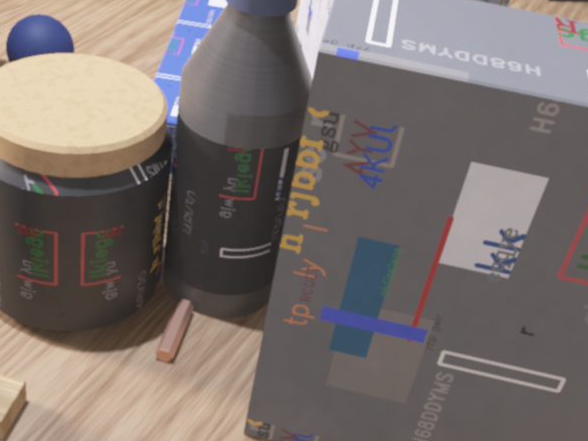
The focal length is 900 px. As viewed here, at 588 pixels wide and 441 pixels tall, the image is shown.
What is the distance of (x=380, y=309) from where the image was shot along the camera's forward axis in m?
0.326

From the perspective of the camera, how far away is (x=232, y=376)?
1.322ft

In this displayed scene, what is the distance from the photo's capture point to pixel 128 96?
383mm

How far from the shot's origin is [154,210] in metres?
0.389

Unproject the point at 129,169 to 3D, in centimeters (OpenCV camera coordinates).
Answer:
(-6.8, -2.1, 36.7)

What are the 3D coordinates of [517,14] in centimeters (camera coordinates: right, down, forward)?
(7.7, -7.1, 31.4)

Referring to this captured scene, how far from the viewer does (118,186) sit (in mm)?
363

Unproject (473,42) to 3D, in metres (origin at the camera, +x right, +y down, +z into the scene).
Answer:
(0.057, -0.057, 0.291)

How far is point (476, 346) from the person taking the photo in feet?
1.080

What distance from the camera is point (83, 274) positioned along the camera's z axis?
381 millimetres

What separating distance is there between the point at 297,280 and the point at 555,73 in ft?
0.366

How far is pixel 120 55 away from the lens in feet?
2.041

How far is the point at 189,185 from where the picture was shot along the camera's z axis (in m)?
0.393
